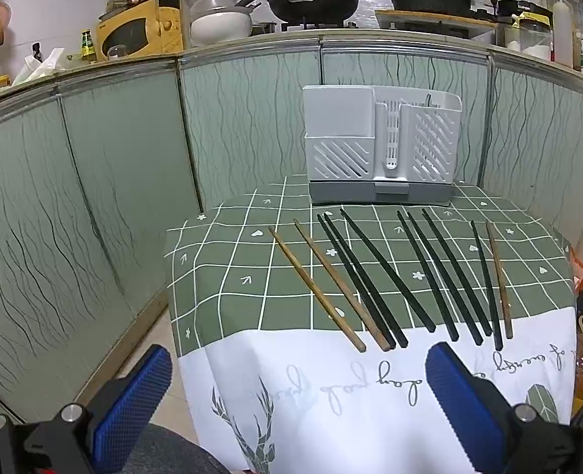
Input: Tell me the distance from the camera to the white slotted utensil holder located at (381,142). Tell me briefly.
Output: Around 0.438 metres.
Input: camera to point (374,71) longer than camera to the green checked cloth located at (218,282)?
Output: Yes
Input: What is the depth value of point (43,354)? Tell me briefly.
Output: Approximately 0.474 metres.
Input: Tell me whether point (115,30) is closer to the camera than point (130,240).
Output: No
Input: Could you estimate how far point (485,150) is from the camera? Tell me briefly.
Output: 0.691 metres, roughly.
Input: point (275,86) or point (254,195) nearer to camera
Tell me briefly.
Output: Point (254,195) is closest.
